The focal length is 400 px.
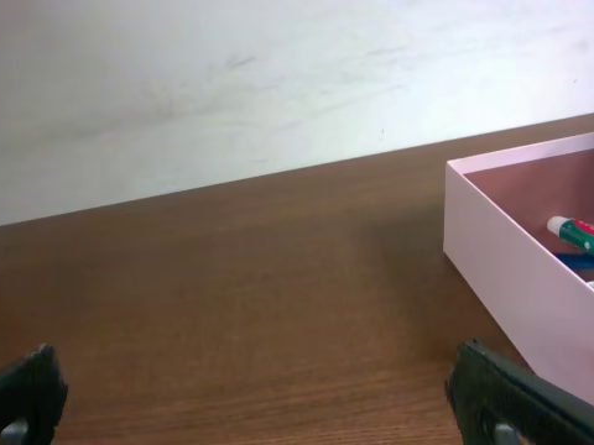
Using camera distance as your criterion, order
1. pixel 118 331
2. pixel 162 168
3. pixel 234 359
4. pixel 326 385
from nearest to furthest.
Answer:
pixel 326 385
pixel 234 359
pixel 118 331
pixel 162 168

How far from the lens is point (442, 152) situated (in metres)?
0.589

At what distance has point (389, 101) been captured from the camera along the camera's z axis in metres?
0.591

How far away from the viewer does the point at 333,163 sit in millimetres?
622

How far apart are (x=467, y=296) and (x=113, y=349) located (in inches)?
12.21

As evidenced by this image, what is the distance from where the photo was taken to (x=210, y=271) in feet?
1.411

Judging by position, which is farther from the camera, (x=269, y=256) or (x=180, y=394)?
(x=269, y=256)

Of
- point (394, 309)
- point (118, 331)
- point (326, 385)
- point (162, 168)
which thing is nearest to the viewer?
point (326, 385)

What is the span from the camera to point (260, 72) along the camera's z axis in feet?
1.826

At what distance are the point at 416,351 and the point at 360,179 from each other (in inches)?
11.80

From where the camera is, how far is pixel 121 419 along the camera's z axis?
28.4 cm

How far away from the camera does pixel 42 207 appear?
638 mm

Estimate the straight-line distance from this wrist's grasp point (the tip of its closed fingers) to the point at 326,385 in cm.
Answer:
21.2

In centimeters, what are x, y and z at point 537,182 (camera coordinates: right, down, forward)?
(20.7, -3.5, 36.6)

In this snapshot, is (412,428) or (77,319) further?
(77,319)

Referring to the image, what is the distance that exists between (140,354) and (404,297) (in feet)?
0.768

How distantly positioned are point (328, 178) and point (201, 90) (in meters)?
0.221

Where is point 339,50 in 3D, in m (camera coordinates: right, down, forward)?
(0.056, -0.233, 0.549)

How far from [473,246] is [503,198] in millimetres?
70

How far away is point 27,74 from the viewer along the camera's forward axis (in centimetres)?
53.4

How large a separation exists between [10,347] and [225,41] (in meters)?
0.445

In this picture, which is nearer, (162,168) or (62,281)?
(62,281)

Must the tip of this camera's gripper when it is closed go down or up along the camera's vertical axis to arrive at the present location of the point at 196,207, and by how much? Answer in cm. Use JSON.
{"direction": "up", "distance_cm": 5.6}

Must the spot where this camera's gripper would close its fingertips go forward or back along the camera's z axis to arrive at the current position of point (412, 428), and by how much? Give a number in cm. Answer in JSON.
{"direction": "forward", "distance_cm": 15.9}

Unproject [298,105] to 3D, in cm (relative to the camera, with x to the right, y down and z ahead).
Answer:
(0.1, -16.9, 58.3)

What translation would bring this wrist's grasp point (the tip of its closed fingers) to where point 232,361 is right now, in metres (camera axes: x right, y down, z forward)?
(-0.043, 0.078, 0.224)

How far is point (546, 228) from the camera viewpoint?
1.291ft
